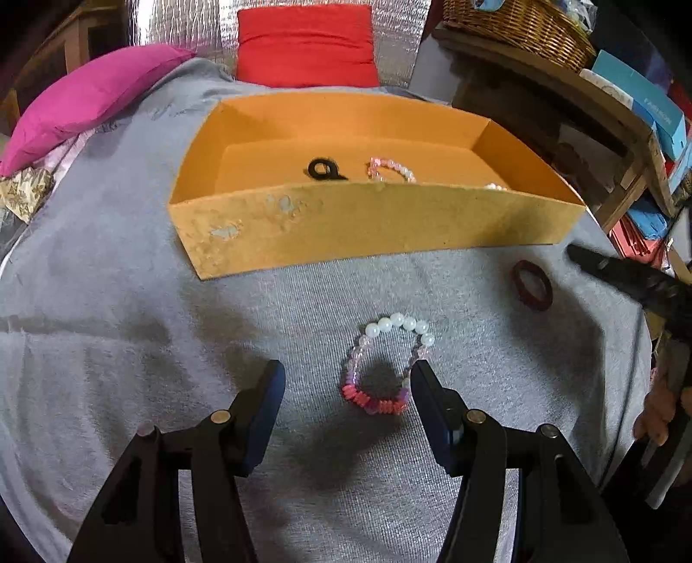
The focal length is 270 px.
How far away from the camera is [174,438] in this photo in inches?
2.58

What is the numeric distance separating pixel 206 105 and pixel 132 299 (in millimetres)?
387

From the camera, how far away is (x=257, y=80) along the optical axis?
0.476 metres

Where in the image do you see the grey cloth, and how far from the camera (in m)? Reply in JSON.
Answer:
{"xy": [129, 325], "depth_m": 0.132}

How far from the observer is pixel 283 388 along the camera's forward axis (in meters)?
0.113

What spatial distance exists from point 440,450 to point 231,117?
0.327m

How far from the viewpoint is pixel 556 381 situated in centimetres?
14.1

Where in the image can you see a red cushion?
(305,43)

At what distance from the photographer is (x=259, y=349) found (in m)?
0.138

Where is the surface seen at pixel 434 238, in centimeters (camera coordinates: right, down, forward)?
(6.3, -4.2, 17.8)

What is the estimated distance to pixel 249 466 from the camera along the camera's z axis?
64 mm

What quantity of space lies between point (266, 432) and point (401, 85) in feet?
3.584

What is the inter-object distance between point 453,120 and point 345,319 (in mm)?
318

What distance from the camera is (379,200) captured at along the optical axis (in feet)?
0.453

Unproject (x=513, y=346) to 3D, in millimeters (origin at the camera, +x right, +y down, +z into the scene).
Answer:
(115, 34, 153)

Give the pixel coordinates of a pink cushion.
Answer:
[87, 100]

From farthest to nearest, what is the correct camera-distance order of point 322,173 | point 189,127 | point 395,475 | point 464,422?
1. point 189,127
2. point 322,173
3. point 395,475
4. point 464,422

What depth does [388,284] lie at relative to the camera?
16.9cm

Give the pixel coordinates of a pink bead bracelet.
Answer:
[389,171]

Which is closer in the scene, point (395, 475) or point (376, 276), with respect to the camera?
point (395, 475)

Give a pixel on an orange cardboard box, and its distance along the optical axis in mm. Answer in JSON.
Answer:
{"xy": [368, 225], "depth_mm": 153}

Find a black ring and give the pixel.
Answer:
[323,169]

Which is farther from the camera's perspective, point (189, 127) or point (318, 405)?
point (189, 127)
